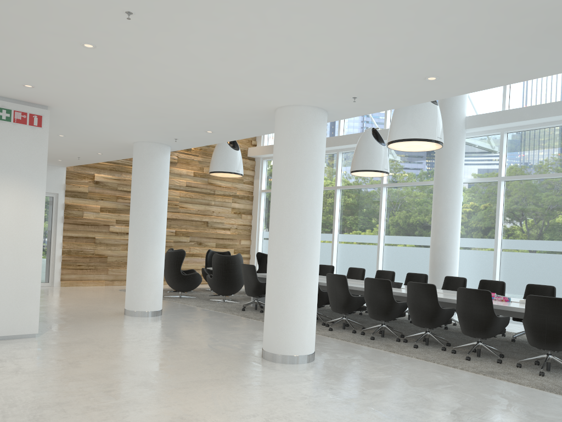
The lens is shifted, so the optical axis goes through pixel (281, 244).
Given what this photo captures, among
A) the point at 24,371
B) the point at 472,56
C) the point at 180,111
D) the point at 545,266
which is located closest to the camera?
the point at 472,56

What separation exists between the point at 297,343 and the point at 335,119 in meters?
2.93

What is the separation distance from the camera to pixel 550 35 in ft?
12.0

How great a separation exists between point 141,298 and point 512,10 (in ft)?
23.4

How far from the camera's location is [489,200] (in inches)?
445

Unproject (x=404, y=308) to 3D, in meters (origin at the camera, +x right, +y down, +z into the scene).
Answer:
(1.95, 1.01, 7.68)

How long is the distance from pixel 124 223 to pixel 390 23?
1142cm

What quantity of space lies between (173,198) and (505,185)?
9.08 meters

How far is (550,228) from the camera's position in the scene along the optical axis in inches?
406

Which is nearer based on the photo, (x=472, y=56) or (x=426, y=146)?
(x=472, y=56)

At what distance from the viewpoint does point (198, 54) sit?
14.4ft

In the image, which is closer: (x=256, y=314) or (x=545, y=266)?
(x=256, y=314)

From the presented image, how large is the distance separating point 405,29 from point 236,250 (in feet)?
42.5

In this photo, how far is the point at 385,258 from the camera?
13.3 m

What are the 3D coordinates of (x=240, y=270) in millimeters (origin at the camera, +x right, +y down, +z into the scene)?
(-916, 574, 11056)

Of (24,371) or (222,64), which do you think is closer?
(222,64)

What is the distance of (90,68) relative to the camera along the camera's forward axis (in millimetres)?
4927

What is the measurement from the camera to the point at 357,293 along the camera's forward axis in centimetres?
947

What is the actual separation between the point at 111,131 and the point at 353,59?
492cm

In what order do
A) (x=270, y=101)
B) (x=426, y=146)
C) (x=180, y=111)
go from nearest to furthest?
1. (x=270, y=101)
2. (x=180, y=111)
3. (x=426, y=146)

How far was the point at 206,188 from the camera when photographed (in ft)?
50.4

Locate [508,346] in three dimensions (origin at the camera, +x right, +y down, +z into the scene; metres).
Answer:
(3.58, 1.60, 7.66)

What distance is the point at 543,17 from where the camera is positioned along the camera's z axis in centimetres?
337
